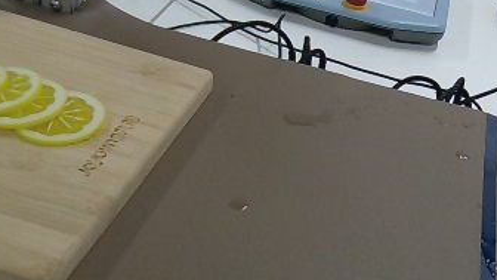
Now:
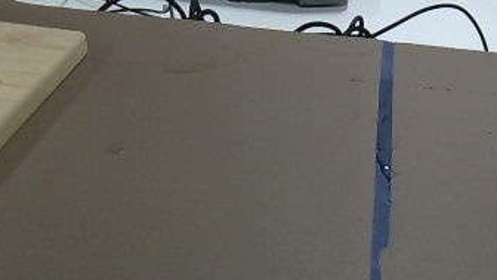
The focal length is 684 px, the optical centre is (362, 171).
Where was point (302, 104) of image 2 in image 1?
[411, 177]
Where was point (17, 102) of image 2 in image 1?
[154, 146]
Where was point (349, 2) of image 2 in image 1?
[440, 43]
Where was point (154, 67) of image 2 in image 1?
[273, 115]
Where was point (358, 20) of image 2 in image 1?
[461, 81]
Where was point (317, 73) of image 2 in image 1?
[425, 142]
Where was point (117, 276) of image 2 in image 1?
out of view
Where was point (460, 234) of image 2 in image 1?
out of view
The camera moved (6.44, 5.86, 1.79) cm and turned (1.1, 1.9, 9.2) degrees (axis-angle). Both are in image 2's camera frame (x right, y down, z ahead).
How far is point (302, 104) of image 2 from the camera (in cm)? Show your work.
Match in image 1: (411, 177)
Lens distortion: small
With the camera's turn undone = (411, 177) rotated by (-1.1, -1.9, -9.2) degrees = (390, 184)
Parallax in x = 390 - 302 = 88 px
Pixels from centre = 390 - 362 = 28 px
Depth = (focal length * move right - pixels from centre * move ahead) / parallax = (684 * 6.44 - 28 * 1.79) / 88 = (4404.96 - 50.12) / 88 = 4354.84 / 88 = 49.5 cm
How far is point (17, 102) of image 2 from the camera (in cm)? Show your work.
Match in image 1: (154, 146)
Lens distortion: small
With the camera's turn undone = (154, 146) rotated by (-1.1, -1.9, -9.2) degrees = (129, 195)
Parallax in x = 129 - 17 = 112 px
Pixels from centre = 129 - 362 = -233 px
Depth = (focal length * move right - pixels from centre * move ahead) / parallax = (684 * 6.44 - (-233) * 1.79) / 112 = (4404.96 - (-417.07)) / 112 = 4822.03 / 112 = 43.1 cm
